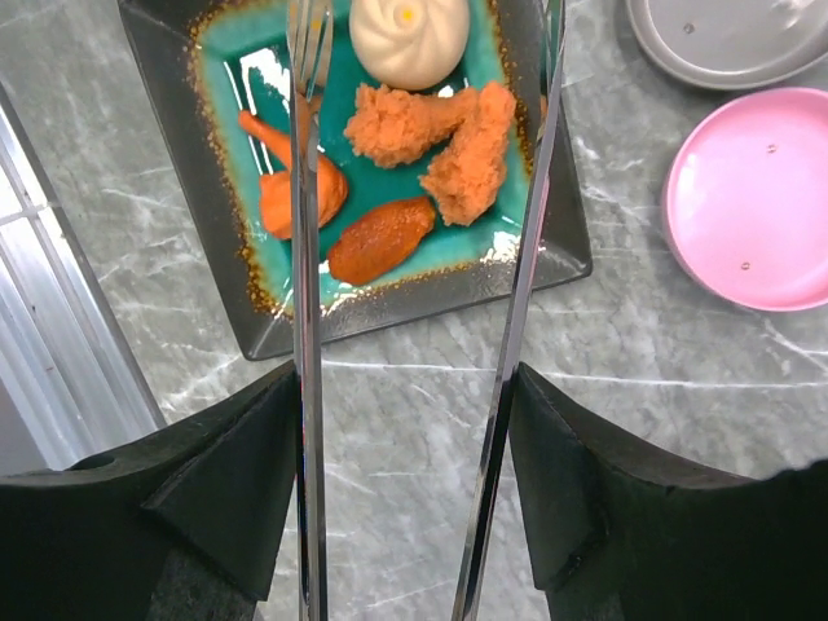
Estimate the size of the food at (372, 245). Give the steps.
Physical span ≈ 6.6 cm
Opposite edges: (332, 273), (431, 206)
Span in pixels = sqrt((431 - 332)^2 + (273 - 206)^2) = 120 px
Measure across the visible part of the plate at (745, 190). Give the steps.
Physical span ≈ 10.7 cm
Opposite edges: (745, 96), (745, 305)
Span in pixels = 305 - 96 = 209 px
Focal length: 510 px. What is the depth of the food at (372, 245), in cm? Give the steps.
Depth = focal length * physical span / span in pixels = 510 * 6.6 / 120 = 28.1 cm
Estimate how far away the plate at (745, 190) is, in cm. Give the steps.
Depth = focal length * physical span / span in pixels = 510 * 10.7 / 209 = 26.1 cm
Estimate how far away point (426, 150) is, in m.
0.269
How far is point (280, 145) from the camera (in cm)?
27.2
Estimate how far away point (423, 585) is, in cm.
35.6
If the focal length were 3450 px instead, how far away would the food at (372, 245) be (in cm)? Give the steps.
Depth = focal length * physical span / span in pixels = 3450 * 6.6 / 120 = 189.8 cm
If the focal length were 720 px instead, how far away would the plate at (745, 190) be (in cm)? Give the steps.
Depth = focal length * physical span / span in pixels = 720 * 10.7 / 209 = 36.9 cm
